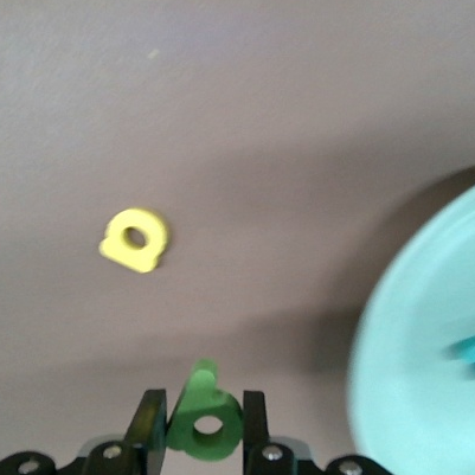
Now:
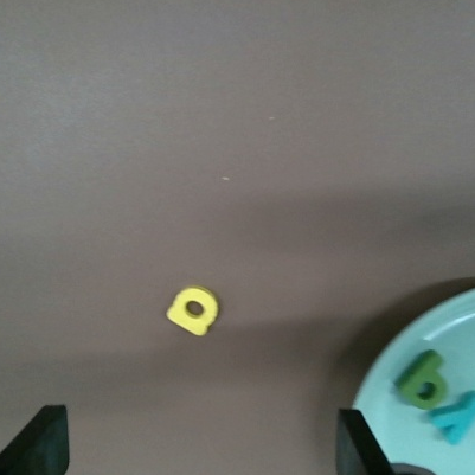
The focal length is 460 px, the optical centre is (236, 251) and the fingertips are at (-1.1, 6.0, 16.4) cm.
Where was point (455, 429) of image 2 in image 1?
out of view
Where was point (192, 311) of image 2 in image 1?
[132, 240]
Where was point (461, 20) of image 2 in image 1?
out of view
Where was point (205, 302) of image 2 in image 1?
[149, 228]
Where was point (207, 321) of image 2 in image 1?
[155, 253]
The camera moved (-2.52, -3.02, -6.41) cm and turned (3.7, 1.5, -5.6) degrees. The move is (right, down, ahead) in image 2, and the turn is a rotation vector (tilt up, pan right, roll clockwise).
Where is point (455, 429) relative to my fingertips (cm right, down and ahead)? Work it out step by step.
In image 1: out of view, so can't triangulate
Estimated depth ≈ 26.9 cm
Right of the camera ≈ 13.0 cm
Down from the camera ≈ 10.5 cm
Offset = (right, down, depth) - fingertips = (13.0, 10.5, 26.9) - (-1.1, 6.0, 16.4) = (14.1, 4.5, 10.5) cm
If I closed now, would that point be between the fingertips? no
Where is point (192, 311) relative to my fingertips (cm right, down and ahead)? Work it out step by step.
In image 1: (132, 240)
Lens distortion: small
Corrected for the turn = (132, 240) rotated by (-3.7, -1.5, 5.6) degrees = (119, 259)
Disparity in x = 119 - 192 = -73 px
Pixels from centre = 119 - 236 = -117 px
Depth = (focal length * move right - pixels from centre * move ahead) / disparity = (460 * (-2.52) - (-117) * (-6.41)) / (-73) = (-1159.2 - 749.97) / (-73) = -1909.17 / (-73) = 26.2 cm
Right of the camera = (x - centre x) * depth / focal length = (192 - 236) * 26.2 / 460 = -2.5 cm
Down from the camera = (y - centre y) * depth / focal length = (311 - 251) * 26.2 / 460 = 3.4 cm
Offset = (right, down, depth) - fingertips = (-2.5, 3.4, 26.2) - (-1.1, 6.0, 16.4) = (-1.4, -2.6, 9.8) cm
If I closed now, would that point be between the fingertips? no
